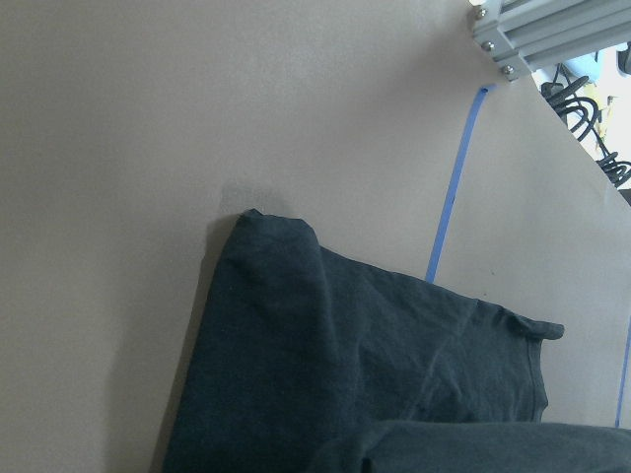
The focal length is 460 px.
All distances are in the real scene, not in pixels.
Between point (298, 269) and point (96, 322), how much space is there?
0.10m

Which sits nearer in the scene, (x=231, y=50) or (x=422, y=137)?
(x=231, y=50)

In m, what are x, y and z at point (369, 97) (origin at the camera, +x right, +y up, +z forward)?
(0.036, 0.097, 0.312)

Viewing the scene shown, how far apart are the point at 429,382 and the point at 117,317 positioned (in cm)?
21.5

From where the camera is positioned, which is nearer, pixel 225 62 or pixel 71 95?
pixel 71 95

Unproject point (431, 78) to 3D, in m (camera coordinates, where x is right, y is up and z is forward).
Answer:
(0.088, 0.124, 0.352)

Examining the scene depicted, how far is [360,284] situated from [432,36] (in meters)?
0.21

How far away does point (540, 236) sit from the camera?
1.473 feet

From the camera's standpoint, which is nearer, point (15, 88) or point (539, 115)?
point (15, 88)

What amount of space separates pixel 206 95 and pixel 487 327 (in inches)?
10.80

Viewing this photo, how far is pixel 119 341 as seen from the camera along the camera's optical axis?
21.3 centimetres

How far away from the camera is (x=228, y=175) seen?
24.7 centimetres

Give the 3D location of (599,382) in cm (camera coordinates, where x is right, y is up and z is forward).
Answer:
(32.9, -16.7, 52.9)

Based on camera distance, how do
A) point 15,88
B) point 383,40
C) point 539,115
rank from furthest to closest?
point 539,115
point 383,40
point 15,88

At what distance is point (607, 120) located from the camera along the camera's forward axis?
812 millimetres

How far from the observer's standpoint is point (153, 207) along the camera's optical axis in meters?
0.22

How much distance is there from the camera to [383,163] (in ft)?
1.04

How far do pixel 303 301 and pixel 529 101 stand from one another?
32.9 cm

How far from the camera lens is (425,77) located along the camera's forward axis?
34.8cm

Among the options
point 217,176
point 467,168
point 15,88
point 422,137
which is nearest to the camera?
point 15,88

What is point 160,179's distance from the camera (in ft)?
0.74

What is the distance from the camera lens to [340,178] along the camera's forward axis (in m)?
0.29

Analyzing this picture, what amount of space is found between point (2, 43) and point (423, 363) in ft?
0.97
